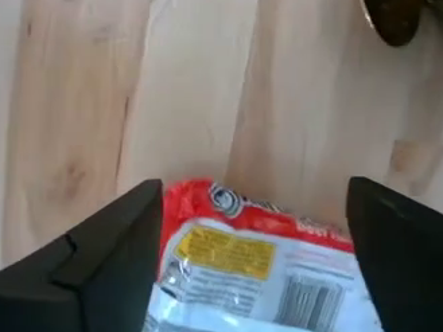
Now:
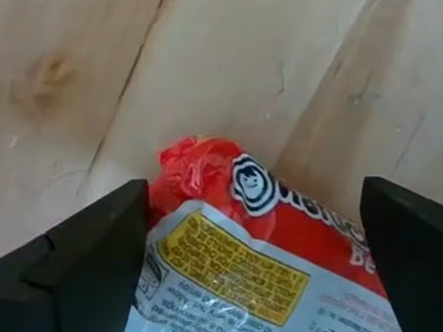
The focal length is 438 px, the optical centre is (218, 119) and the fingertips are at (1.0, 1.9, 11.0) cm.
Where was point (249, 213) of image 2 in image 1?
[229, 217]
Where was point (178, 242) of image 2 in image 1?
[189, 246]
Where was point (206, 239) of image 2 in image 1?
[208, 239]
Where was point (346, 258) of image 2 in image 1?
[294, 228]
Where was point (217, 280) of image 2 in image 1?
[221, 262]
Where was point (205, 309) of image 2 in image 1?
[218, 283]
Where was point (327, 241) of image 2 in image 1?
[280, 221]
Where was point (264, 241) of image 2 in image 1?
[243, 230]
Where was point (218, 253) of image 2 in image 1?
[218, 245]
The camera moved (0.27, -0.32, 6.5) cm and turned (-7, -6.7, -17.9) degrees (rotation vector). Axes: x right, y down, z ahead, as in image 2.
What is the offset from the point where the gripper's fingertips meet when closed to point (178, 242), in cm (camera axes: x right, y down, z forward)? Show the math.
In image 1: (189, 246)
Lens distortion: small
Without the rotation = (189, 246) rotated by (7, 6.7, 17.9) degrees = (211, 183)
Disparity in y = 183 - 242 = -59 px
Pixels from centre = 183 - 119 = 64 px
Depth = (focal length × move down - pixels from centre × move ahead) / disparity = (438 × (-0.32) - 64 × 6.5) / (-59) = (-140.16 - 416) / (-59) = -556.16 / (-59) = 9.4 cm
Right of the camera = (x - centre x) × depth / focal length = (178 - 218) × 9.4 / 438 = -0.9 cm
Down from the camera = (y - centre y) × depth / focal length = (242 - 119) × 9.4 / 438 = 2.6 cm
Offset = (right, down, depth) - fingertips = (-0.9, 2.6, 9.4) - (1.0, 1.9, 11.0) = (-1.9, 0.7, -1.6) cm
Between the fingers? yes
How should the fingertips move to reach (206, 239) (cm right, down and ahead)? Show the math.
In image 1: (208, 239)
Lens distortion: small
Without the rotation = (208, 239) rotated by (7, 6.7, 17.9) degrees = (231, 183)
Disparity in y = 183 - 239 = -56 px
Pixels from centre = 183 - 119 = 64 px
Depth = (focal length × move down - pixels from centre × move ahead) / disparity = (438 × (-0.32) - 64 × 6.5) / (-56) = (-140.16 - 416) / (-56) = -556.16 / (-56) = 9.9 cm
Right of the camera = (x - centre x) × depth / focal length = (206 - 218) × 9.9 / 438 = -0.3 cm
Down from the camera = (y - centre y) × depth / focal length = (239 - 119) × 9.9 / 438 = 2.7 cm
Offset = (right, down, depth) - fingertips = (-0.3, 2.7, 9.9) - (1.0, 1.9, 11.0) = (-1.3, 0.8, -1.1) cm
Between the fingers? yes
